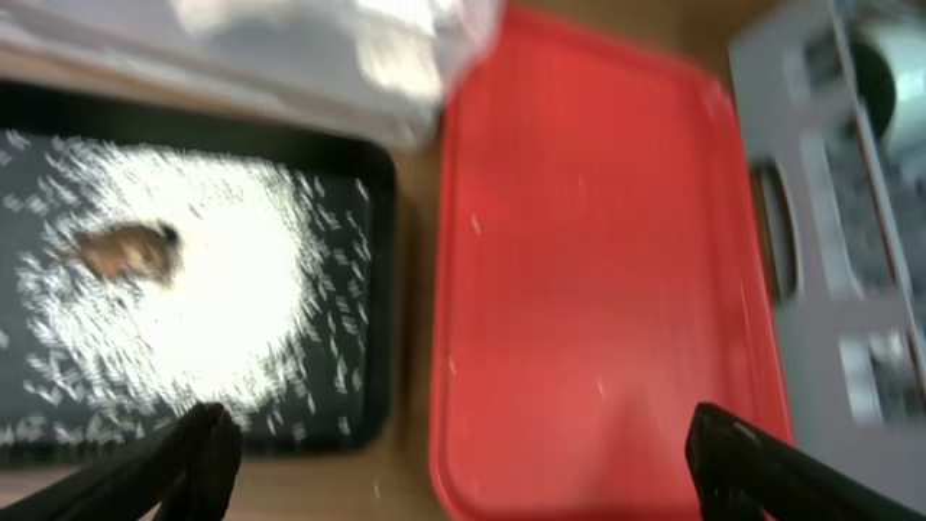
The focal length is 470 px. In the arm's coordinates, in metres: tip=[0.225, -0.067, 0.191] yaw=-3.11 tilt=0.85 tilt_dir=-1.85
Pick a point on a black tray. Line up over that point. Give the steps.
Black tray: pixel (47, 113)
Where the gripper would land: (348, 427)
Error right in the image ≈ -0.178 m
Error up in the image ≈ 0.160 m
Image right, in the arm's axes = (cos(yaw), sin(yaw)) = (cos(-3.11), sin(-3.11)) = (-1.000, -0.032)
Image up, in the arm's axes = (-sin(yaw), cos(yaw)) = (0.032, -1.000)
Move = error right × image right + error up × image up = -0.178 × (-1.000, -0.032) + 0.160 × (0.032, -1.000) = (0.183, -0.154) m
New position = tip + move = (0.225, -0.067) + (0.183, -0.154) = (0.408, -0.221) m
Length of the move = √(0.183² + (-0.154)²) = 0.239 m
Lined up to begin with (within 0.02 m)? 0.239 ≥ 0.02, so no
